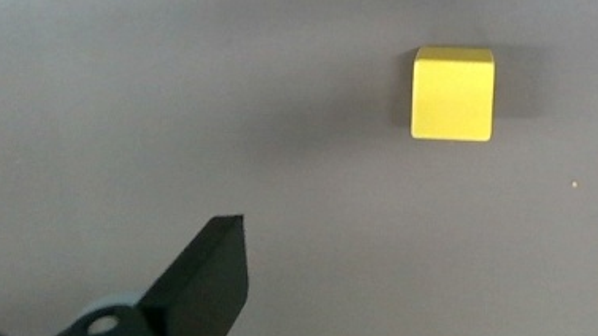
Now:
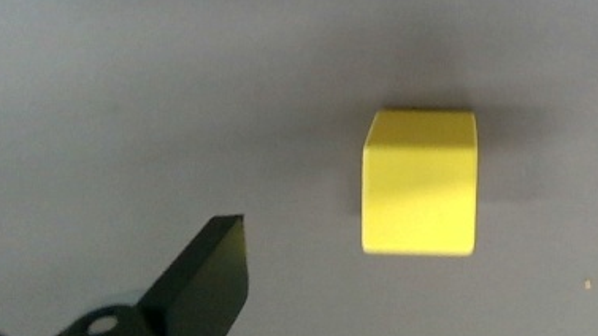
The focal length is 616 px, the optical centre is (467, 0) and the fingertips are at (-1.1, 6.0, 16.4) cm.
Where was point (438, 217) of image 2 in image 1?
[466, 112]
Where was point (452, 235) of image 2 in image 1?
[476, 126]
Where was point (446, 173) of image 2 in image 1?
[472, 81]
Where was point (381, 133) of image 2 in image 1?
[425, 56]
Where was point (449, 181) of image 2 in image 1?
[474, 87]
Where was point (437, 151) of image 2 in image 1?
[466, 64]
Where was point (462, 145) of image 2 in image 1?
[484, 61]
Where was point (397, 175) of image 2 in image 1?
[437, 82]
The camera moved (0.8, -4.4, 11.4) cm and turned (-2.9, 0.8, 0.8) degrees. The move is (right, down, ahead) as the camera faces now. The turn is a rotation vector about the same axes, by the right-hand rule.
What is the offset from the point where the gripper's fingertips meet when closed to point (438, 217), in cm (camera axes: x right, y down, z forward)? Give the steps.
Match in image 1: (466, 112)
Lens distortion: small
With the camera's turn undone = (466, 112) rotated by (2.9, -0.8, -0.8) degrees = (459, 80)
Shift in y = 80 − 217 = -137 px
Pixels from centre = 80 − 0 = 80 px
Depth = (focal length × move down − pixels from centre × move ahead) / shift = (616 × (-4.4) − 80 × 11.4) / (-137) = (-2710.4 − 912) / (-137) = -3622.4 / (-137) = 26.4 cm
Right of the camera = (x − centre x) × depth / focal length = (438 − 467) × 26.4 / 616 = -1.2 cm
Down from the camera = (y − centre y) × depth / focal length = (217 − 0) × 26.4 / 616 = 9.3 cm
From the fingertips = (right, down, depth) − fingertips = (-1.2, 9.3, 26.4) − (-1.1, 6.0, 16.4) = (-0.1, 3.3, 10.0) cm
If I closed now, would that point be between the fingertips? no
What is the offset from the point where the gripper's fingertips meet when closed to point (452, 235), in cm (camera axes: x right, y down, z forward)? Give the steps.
Match in image 1: (476, 126)
Lens distortion: small
With the camera's turn undone = (476, 126) rotated by (2.9, -0.8, -0.8) degrees = (469, 94)
Shift in y = 94 − 235 = -141 px
Pixels from centre = 94 − 0 = 94 px
Depth = (focal length × move down − pixels from centre × move ahead) / shift = (616 × (-4.4) − 94 × 11.4) / (-141) = (-2710.4 − 1071.6) / (-141) = -3782 / (-141) = 26.8 cm
Right of the camera = (x − centre x) × depth / focal length = (452 − 467) × 26.8 / 616 = -0.7 cm
Down from the camera = (y − centre y) × depth / focal length = (235 − 0) × 26.8 / 616 = 10.2 cm
From the fingertips = (right, down, depth) − fingertips = (-0.7, 10.2, 26.8) − (-1.1, 6.0, 16.4) = (0.4, 4.2, 10.4) cm
If I closed now, would that point be between the fingertips? no
